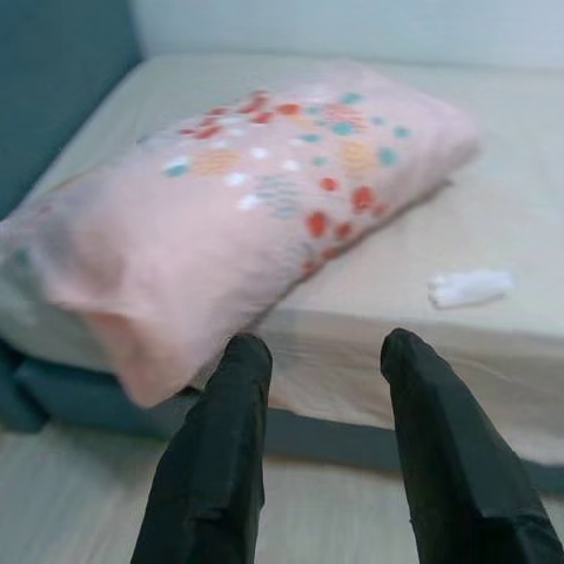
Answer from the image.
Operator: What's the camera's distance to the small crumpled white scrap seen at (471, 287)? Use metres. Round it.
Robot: 0.61
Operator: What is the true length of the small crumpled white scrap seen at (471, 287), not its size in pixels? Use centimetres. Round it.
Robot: 11
